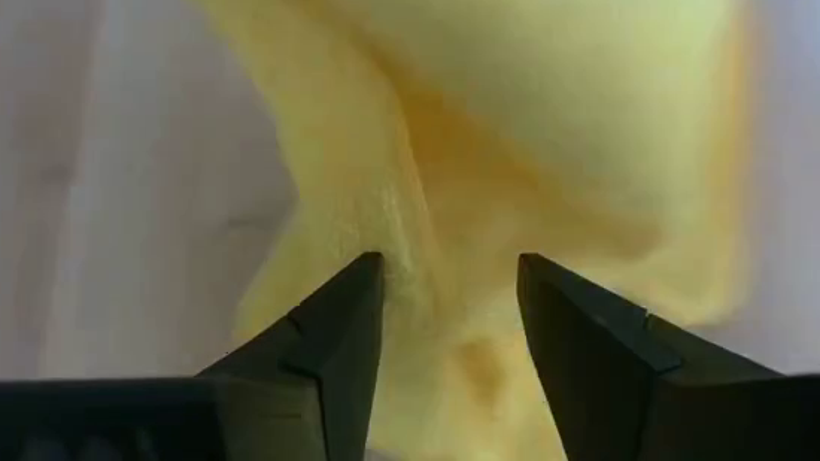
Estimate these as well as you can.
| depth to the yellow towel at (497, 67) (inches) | 5.8 |
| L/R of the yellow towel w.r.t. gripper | right |
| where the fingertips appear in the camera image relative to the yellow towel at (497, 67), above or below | below |
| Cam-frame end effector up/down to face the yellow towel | up |
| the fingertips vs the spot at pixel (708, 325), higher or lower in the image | higher |
